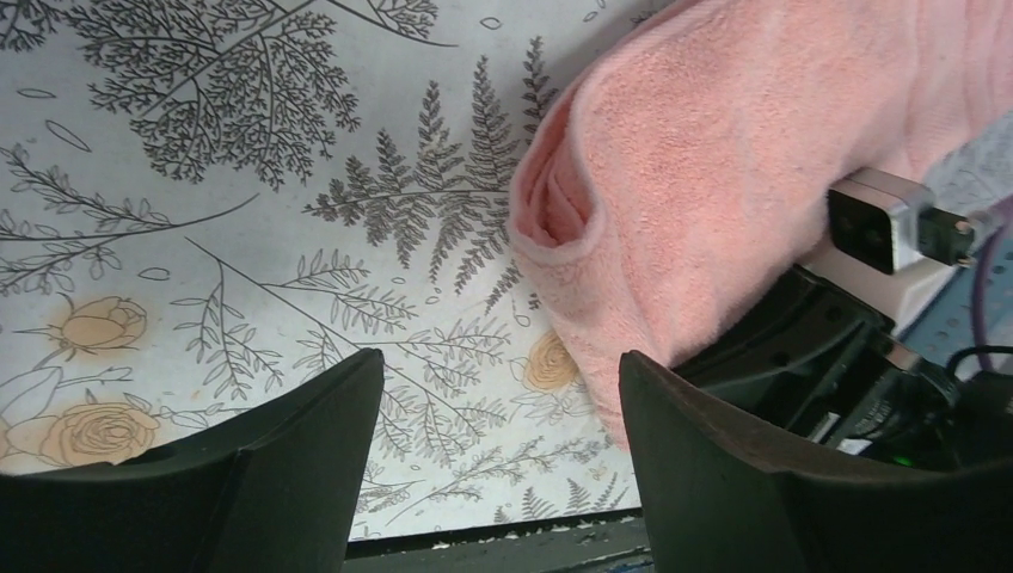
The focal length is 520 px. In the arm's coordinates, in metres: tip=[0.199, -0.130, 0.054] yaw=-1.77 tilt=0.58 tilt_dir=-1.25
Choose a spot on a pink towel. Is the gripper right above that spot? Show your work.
Pink towel: at (757, 96)
Spot straight below the gripper: (431, 275)
Gap right in the image ≈ 0.130 m
Gap up in the image ≈ 0.052 m
Image right, in the arm's axes = (cos(yaw), sin(yaw)) = (cos(-1.77), sin(-1.77)) = (-0.198, -0.980)
Image up, in the arm's axes = (-sin(yaw), cos(yaw)) = (0.980, -0.198)
Move = gap right × image right + gap up × image up = 0.130 × (-0.198, -0.980) + 0.052 × (0.980, -0.198) = (0.025, -0.138) m
Target = tip + move = (0.199, -0.130) + (0.025, -0.138) = (0.224, -0.268) m
Distance to move = √(0.025² + (-0.138)²) = 0.140 m
Lined up (within 0.02 m)? 0.140 ≥ 0.02, so no
